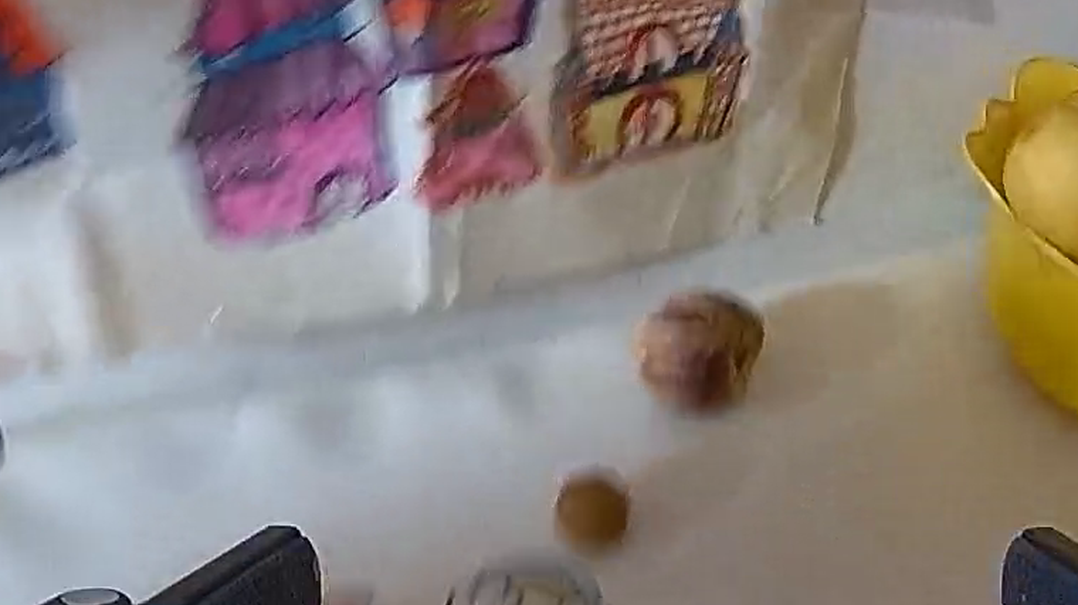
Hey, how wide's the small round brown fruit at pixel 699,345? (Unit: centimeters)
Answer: 4.8 centimeters
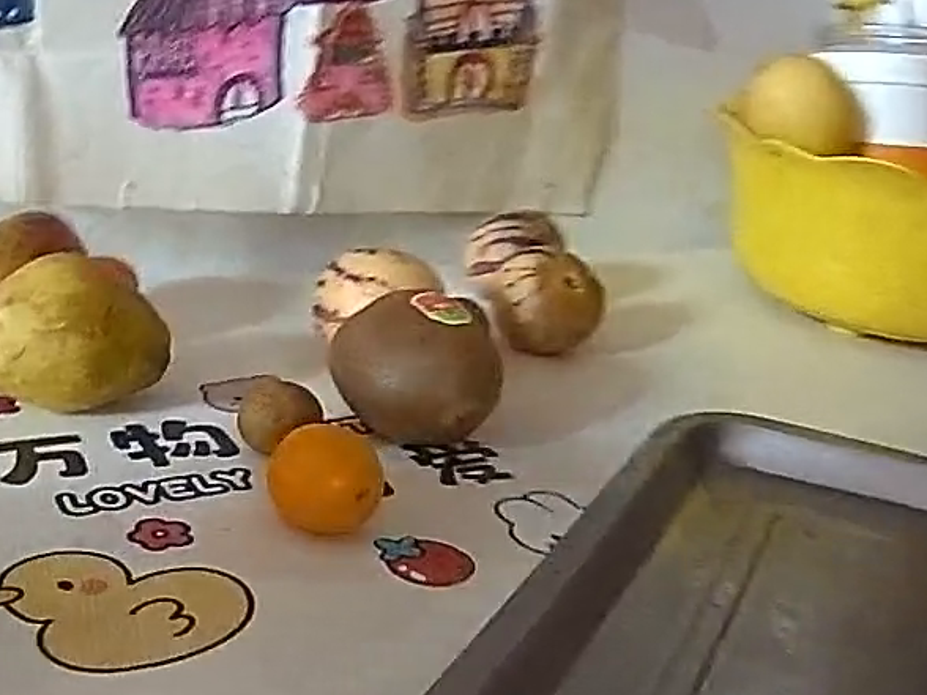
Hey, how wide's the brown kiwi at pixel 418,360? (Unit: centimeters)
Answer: 6.0 centimeters
